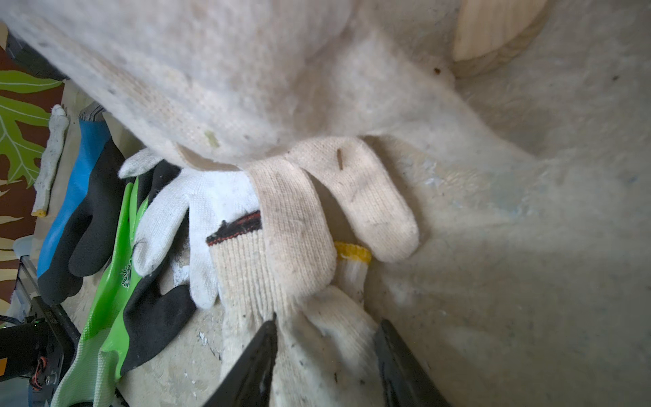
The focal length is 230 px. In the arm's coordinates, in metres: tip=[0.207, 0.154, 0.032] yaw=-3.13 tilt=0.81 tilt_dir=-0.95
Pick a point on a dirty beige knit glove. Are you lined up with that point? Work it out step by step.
Dirty beige knit glove: pixel (340, 160)
Where the gripper would land if lowered vertically: (328, 330)
Gap right in the image ≈ 0.006 m
Gap up in the image ≈ 0.071 m
Image right, in the arm's axes = (cos(yaw), sin(yaw)) = (cos(-3.13), sin(-3.13)) = (-1.000, -0.012)
Image up, in the arm's axes = (-sin(yaw), cos(yaw)) = (0.012, -1.000)
Move = gap right × image right + gap up × image up = 0.006 × (-1.000, -0.012) + 0.071 × (0.012, -1.000) = (-0.005, -0.071) m
Target = tip + move = (0.207, 0.154) + (-0.005, -0.071) = (0.202, 0.083) m
Length of the move = √((-0.005)² + (-0.071)²) = 0.071 m
Lined up (within 0.02 m)? 0.071 ≥ 0.02, so no
